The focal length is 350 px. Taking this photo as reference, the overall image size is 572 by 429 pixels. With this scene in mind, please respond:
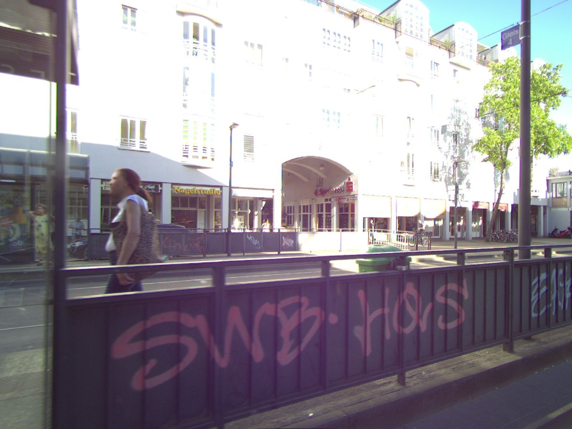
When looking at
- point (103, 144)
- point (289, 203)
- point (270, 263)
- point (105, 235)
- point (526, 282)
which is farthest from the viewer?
point (289, 203)

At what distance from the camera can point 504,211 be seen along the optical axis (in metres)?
35.3

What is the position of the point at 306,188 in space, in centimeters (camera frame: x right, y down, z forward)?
(183, -224, 3136)

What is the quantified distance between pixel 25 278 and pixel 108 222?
7245mm

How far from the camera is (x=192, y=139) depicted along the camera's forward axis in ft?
63.9

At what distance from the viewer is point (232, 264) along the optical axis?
1046 centimetres

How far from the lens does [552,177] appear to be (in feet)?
127

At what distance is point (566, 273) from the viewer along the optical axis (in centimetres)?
385

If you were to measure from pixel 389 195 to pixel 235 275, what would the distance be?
20499 millimetres

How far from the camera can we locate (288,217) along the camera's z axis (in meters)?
34.7

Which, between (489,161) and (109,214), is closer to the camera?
(109,214)

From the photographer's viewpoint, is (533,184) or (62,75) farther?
(533,184)

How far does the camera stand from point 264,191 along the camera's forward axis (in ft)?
72.0

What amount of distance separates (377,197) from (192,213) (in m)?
13.5

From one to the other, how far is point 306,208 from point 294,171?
372cm

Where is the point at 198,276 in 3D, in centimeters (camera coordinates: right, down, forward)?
(-224, 153, 903)

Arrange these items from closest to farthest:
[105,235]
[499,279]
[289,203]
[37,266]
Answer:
[105,235], [499,279], [37,266], [289,203]

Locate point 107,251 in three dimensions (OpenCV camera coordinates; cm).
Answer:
(-132, 27, 266)

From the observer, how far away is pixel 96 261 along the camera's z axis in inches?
365

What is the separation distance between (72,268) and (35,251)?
60.1 inches

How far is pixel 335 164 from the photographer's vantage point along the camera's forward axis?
27719 mm

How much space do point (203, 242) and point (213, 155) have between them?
915cm

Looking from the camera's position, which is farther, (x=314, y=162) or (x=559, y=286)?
(x=314, y=162)
